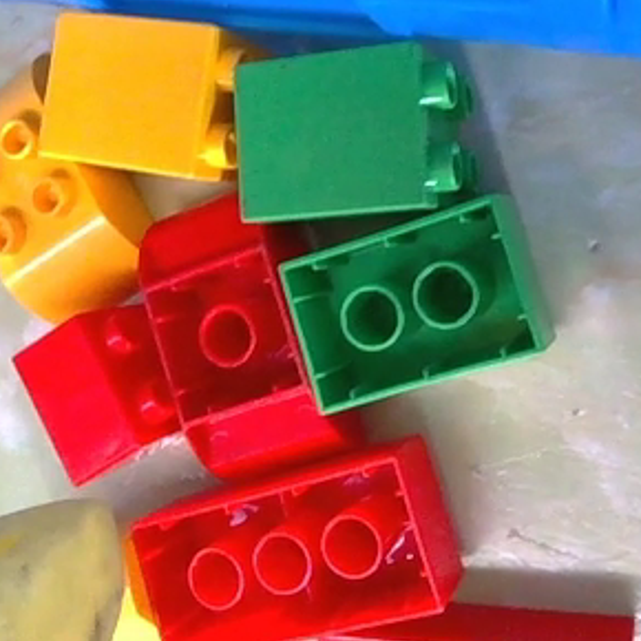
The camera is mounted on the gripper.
Q: Without touching the camera, which way should the yellow brick near column 140, row 100 be moved sideways so that it's centred horizontally in the frame?
A: right
Q: In the robot's view, is the yellow brick near column 140, row 100 wider than 0.02 m?
A: yep
